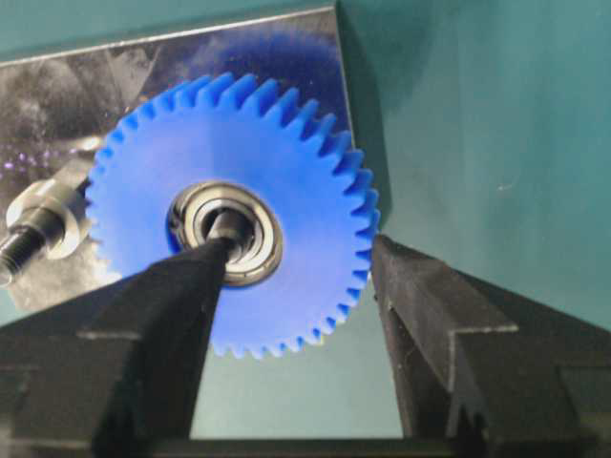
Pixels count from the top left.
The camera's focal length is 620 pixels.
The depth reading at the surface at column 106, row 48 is 206 millimetres.
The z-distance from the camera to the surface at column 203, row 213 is 165 millimetres.
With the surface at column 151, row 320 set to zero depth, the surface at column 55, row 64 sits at 111 millimetres.
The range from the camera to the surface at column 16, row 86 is 214 millimetres.
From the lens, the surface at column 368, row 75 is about 223 millimetres away.
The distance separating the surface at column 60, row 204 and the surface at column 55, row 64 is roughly 48 millimetres.
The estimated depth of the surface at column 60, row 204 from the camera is 207 millimetres.
